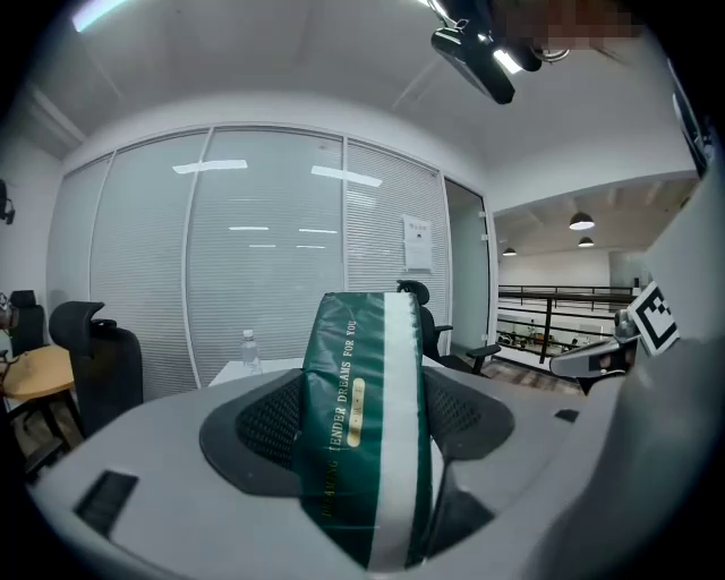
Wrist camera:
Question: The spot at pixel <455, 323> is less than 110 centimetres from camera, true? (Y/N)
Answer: N

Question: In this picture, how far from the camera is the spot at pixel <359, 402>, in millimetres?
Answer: About 73 millimetres from the camera.

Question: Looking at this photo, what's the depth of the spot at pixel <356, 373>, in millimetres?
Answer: 82 millimetres or so.

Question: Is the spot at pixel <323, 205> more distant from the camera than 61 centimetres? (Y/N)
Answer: Y

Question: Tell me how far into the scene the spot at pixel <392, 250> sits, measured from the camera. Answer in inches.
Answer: It's about 53.1 inches away.

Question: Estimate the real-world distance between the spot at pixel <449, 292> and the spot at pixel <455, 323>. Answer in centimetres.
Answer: About 85.1 centimetres apart.

